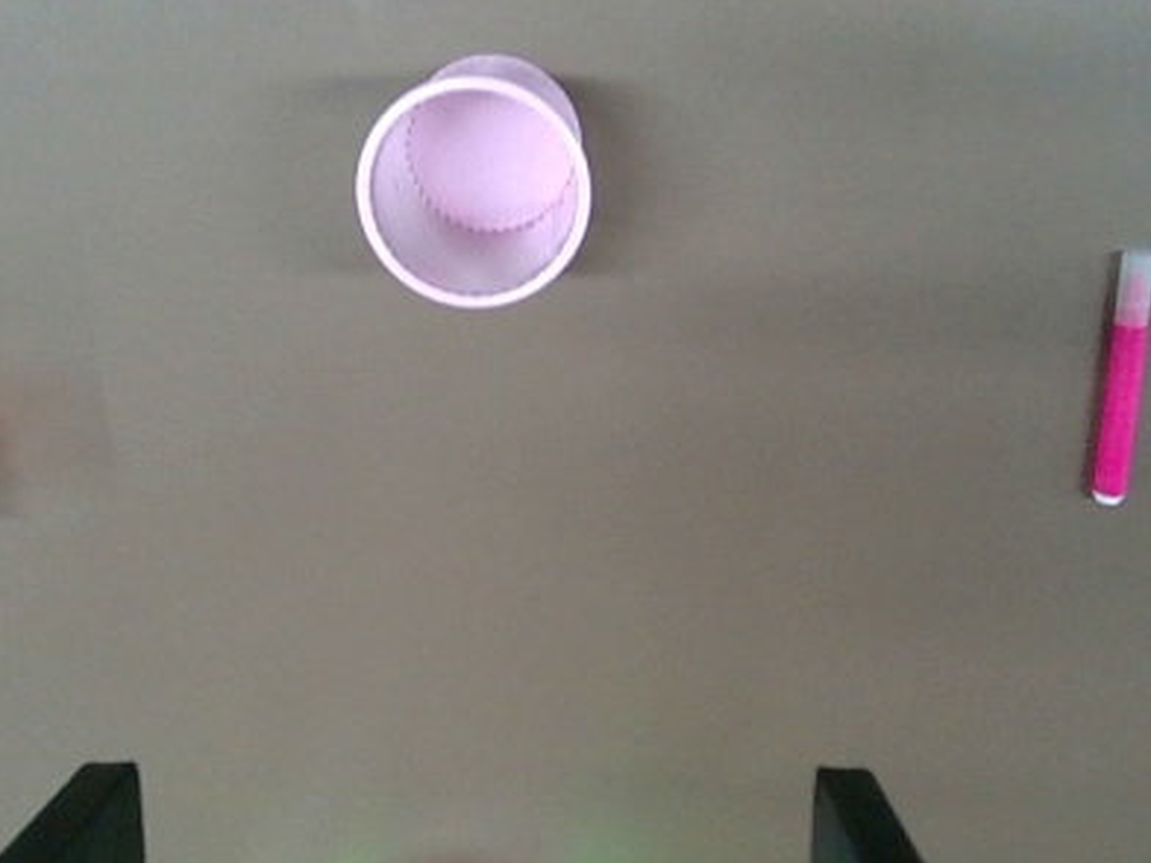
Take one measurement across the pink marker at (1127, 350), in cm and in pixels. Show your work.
True size ≈ 13.0 cm
Edges: (1109, 503), (1139, 249)
Size in pixels = √((1139 - 1109)² + (503 - 249)²) = 256 px
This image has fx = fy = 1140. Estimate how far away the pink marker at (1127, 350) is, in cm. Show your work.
Distance = focal length · true size / size in pixels = 1140 · 13.0 / 256 = 57.9 cm
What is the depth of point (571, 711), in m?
0.647
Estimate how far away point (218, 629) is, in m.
0.630
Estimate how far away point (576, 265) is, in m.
0.545
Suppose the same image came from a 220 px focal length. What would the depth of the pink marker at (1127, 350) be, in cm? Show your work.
Distance = focal length · true size / size in pixels = 220 · 13.0 / 256 = 11.2 cm
